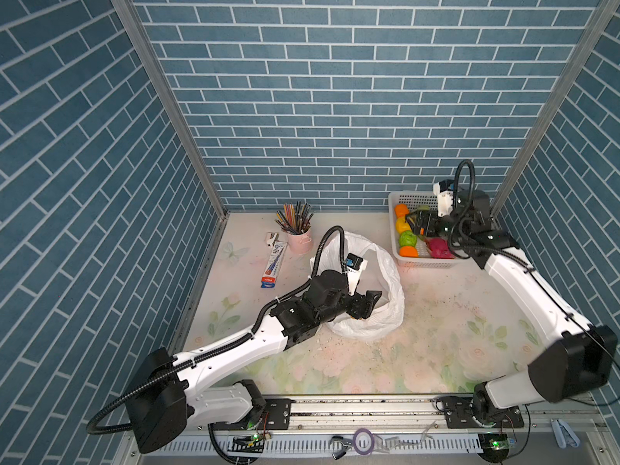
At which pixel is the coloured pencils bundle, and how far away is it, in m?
(290, 217), 1.030 m
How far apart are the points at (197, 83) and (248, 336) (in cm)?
79.0
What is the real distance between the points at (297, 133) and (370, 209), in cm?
47.0
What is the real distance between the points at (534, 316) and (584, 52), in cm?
78.6
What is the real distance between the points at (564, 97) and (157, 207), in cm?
127.4
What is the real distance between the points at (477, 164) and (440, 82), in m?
0.374
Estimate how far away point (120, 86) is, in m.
0.712
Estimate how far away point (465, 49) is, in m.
0.794
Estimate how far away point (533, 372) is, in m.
0.482
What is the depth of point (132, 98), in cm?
75.5
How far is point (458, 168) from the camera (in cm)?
64.9
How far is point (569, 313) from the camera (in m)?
0.449
